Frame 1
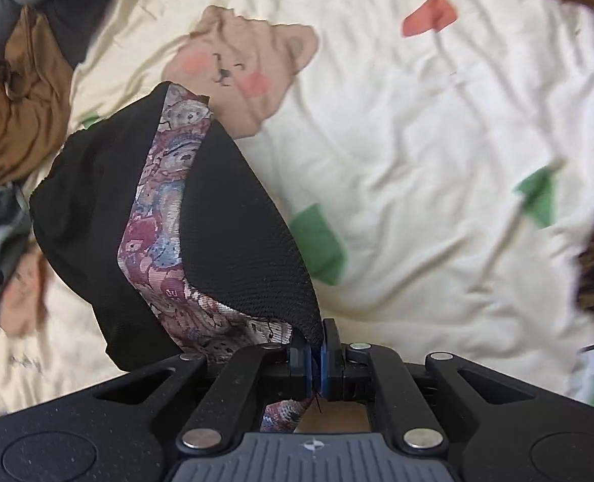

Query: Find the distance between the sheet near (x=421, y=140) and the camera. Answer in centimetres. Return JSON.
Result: {"estimate_cm": 32.7}
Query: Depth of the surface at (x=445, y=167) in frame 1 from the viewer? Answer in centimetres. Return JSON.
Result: {"estimate_cm": 31.5}
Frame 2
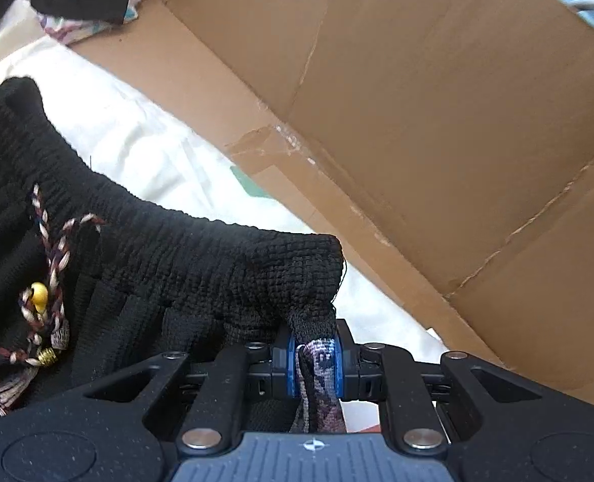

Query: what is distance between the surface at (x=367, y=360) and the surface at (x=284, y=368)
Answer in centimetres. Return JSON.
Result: {"estimate_cm": 2.3}
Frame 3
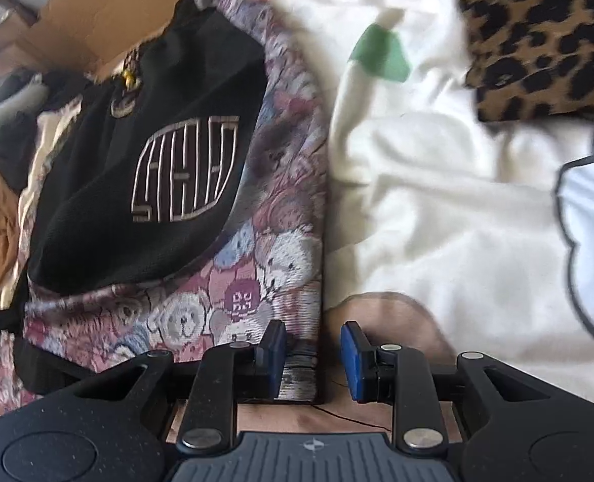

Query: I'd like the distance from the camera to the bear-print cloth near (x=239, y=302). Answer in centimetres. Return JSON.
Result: {"estimate_cm": 17.6}
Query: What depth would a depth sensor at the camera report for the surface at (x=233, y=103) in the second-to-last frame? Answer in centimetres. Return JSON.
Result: {"estimate_cm": 32.4}
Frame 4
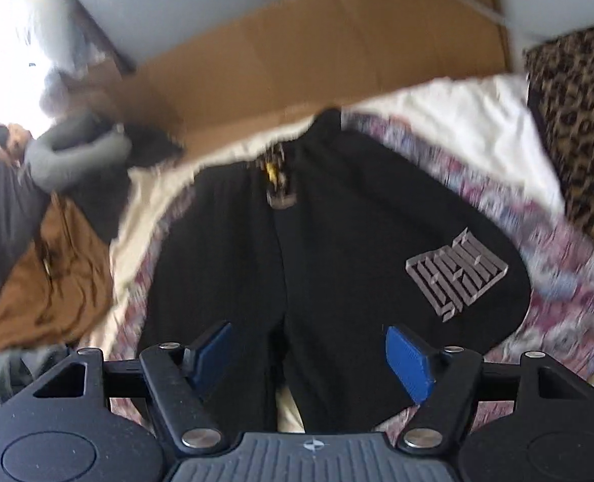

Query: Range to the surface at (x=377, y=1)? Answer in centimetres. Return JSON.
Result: {"estimate_cm": 48.8}
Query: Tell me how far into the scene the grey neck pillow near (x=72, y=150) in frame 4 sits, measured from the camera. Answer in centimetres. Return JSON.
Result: {"estimate_cm": 76.8}
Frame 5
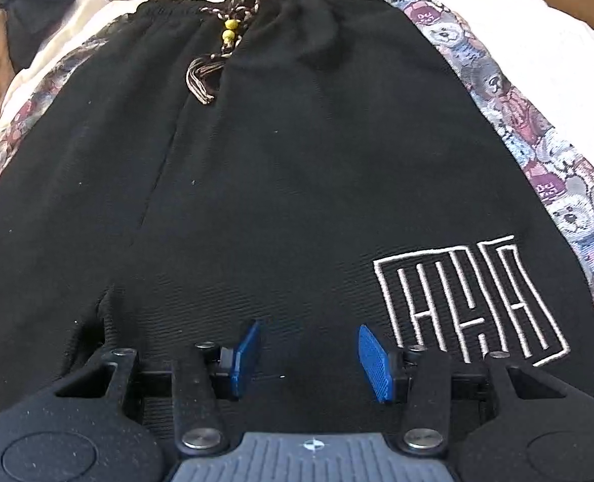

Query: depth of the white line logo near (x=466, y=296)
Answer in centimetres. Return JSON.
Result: {"estimate_cm": 17.1}
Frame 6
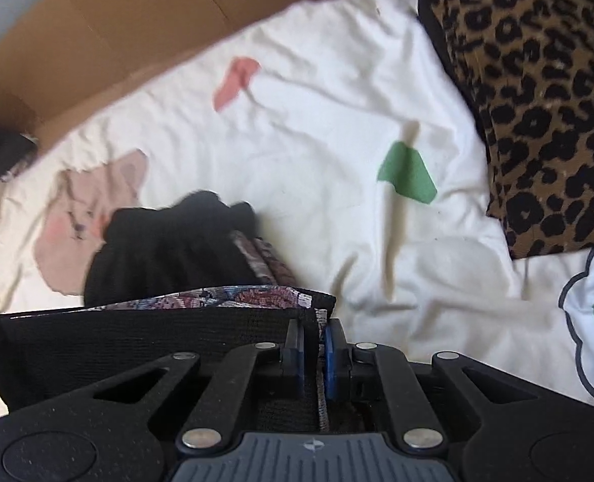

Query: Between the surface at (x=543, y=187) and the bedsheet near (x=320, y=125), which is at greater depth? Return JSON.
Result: {"estimate": "bedsheet near (x=320, y=125)"}
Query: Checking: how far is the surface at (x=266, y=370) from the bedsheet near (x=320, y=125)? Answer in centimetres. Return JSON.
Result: {"estimate_cm": 26.9}
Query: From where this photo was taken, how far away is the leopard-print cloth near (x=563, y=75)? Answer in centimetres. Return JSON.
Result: {"estimate_cm": 19.4}
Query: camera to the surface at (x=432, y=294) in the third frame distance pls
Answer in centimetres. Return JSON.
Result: {"estimate_cm": 15.7}
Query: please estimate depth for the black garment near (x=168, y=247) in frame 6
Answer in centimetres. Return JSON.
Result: {"estimate_cm": 27.7}
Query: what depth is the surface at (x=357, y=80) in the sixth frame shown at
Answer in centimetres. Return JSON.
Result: {"estimate_cm": 32.7}
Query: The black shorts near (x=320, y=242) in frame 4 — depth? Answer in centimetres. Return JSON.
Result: {"estimate_cm": 48.4}
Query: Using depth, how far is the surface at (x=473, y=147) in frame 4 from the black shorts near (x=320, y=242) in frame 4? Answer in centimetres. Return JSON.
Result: {"estimate_cm": 24.5}
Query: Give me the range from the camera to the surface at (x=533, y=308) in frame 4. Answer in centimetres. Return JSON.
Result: {"estimate_cm": 31.5}
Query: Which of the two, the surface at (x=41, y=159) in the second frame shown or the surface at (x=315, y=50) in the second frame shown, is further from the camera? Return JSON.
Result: {"estimate": "surface at (x=315, y=50) in the second frame shown"}
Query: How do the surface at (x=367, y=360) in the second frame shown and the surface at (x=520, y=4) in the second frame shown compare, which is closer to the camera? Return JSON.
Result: {"estimate": "surface at (x=367, y=360) in the second frame shown"}
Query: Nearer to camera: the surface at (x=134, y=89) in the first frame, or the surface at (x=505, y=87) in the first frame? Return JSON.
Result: {"estimate": "surface at (x=505, y=87) in the first frame"}
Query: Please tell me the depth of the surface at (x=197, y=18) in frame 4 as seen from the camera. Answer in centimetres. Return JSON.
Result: {"estimate_cm": 65.3}
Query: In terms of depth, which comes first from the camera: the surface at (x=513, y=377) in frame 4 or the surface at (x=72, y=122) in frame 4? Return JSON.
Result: {"estimate": "surface at (x=513, y=377) in frame 4"}
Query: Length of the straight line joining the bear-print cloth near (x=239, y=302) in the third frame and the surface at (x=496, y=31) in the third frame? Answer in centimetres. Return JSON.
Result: {"estimate_cm": 20.0}
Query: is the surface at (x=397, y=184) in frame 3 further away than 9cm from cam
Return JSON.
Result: {"estimate": true}
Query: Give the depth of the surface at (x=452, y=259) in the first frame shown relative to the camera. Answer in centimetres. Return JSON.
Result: {"estimate_cm": 29.7}
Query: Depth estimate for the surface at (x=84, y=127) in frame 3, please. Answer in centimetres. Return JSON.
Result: {"estimate_cm": 42.4}
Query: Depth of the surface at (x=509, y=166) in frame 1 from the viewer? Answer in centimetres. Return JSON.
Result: {"estimate_cm": 28.9}
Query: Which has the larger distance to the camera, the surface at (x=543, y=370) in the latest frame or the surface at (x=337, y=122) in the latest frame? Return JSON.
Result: {"estimate": "surface at (x=337, y=122) in the latest frame"}
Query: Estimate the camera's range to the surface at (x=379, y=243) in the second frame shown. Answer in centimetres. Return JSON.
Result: {"estimate_cm": 28.1}
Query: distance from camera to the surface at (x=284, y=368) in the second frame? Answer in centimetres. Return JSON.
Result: {"estimate_cm": 9.5}
